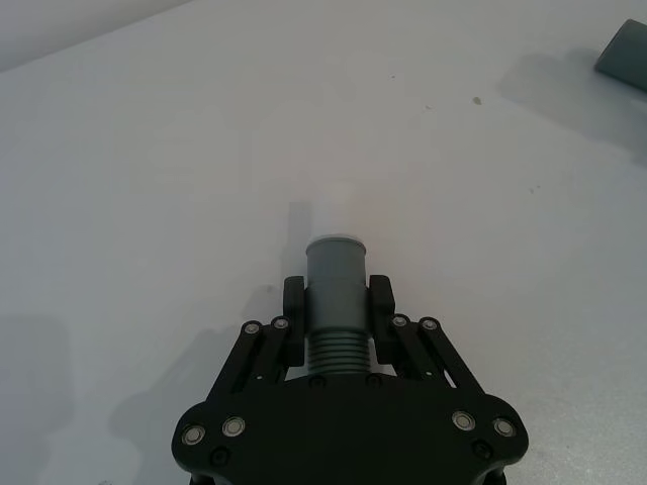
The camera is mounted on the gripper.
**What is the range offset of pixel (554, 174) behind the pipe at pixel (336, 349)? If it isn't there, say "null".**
7.1cm

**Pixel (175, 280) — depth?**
17.7cm

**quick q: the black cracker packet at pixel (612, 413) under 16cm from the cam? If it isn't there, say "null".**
null

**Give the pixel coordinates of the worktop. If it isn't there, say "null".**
(153, 152)

